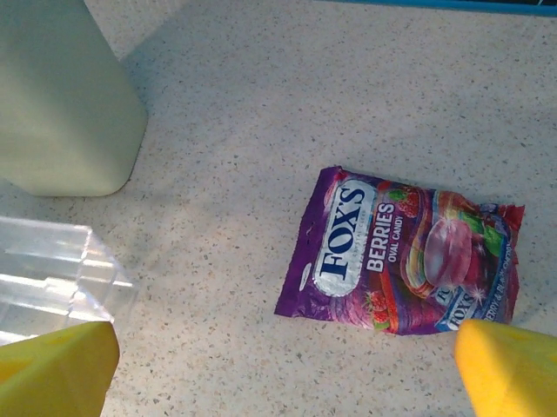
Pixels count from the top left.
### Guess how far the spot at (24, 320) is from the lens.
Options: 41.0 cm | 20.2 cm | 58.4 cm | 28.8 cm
28.8 cm

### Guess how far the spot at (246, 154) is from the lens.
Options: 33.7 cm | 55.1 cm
33.7 cm

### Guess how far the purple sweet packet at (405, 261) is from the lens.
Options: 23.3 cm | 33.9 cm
23.3 cm

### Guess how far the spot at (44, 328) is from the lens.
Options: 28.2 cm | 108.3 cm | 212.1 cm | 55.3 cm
28.2 cm

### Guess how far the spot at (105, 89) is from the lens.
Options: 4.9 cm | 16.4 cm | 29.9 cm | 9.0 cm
29.9 cm

